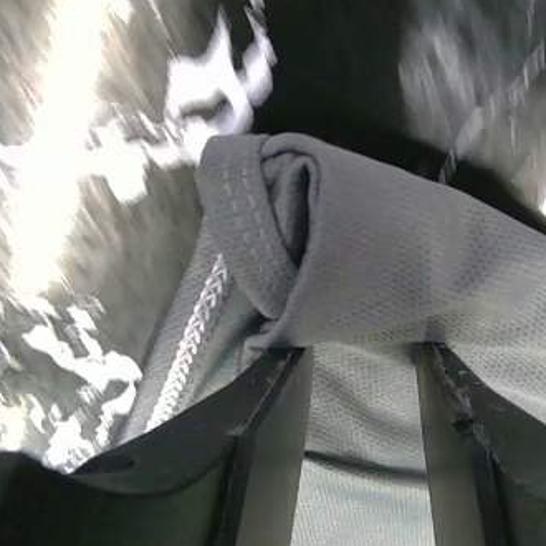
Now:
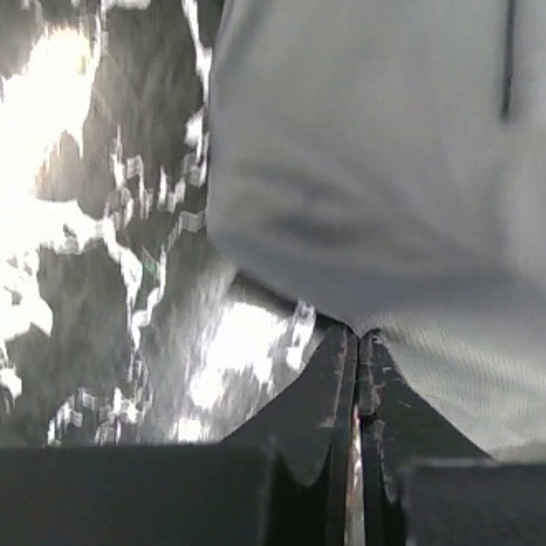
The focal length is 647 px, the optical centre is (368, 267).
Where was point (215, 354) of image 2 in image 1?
out of view
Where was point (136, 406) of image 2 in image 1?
out of view
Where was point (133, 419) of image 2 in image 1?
out of view
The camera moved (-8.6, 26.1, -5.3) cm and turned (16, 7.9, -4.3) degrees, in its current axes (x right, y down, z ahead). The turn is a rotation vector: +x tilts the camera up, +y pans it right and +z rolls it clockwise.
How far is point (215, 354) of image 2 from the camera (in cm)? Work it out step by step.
Match in image 1: out of view, so can't triangulate
Depth by eye ≈ 23.3 cm
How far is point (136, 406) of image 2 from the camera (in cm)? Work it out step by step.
Match in image 1: out of view, so can't triangulate
Depth by eye ≈ 23.1 cm
